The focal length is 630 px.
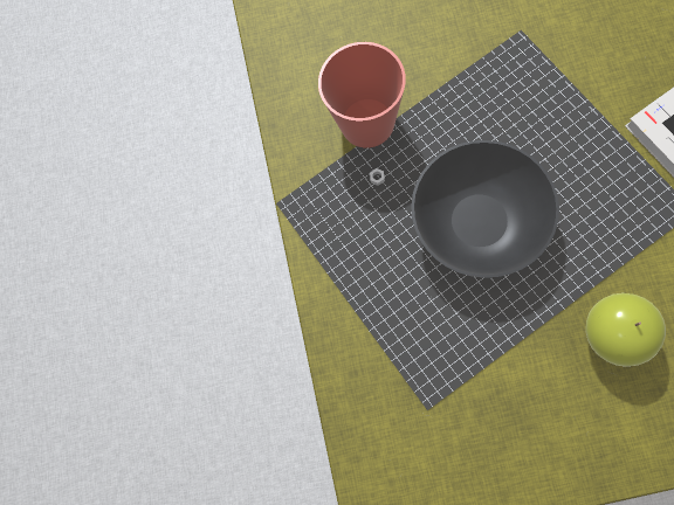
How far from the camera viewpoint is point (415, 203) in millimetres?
674

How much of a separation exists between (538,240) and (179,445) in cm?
96.6

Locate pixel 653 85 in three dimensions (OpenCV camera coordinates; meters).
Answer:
(0.364, -0.192, 0.729)

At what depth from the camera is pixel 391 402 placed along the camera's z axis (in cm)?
67.1

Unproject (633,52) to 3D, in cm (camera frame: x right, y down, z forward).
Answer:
(34.8, -23.5, 74.2)

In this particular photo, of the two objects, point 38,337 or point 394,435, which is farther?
point 38,337

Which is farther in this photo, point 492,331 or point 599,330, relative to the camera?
point 492,331

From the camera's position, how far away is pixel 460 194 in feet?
2.343

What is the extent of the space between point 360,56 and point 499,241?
25.2 cm

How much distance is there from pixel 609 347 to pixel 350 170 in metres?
0.338

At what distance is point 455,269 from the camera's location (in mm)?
647

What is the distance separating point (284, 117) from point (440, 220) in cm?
22.9

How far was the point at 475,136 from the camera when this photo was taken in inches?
28.95

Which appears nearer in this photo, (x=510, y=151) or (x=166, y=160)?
(x=510, y=151)

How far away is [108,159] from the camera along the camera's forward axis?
1.531 m

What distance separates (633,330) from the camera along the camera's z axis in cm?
59.8

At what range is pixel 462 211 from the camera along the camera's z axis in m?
0.710
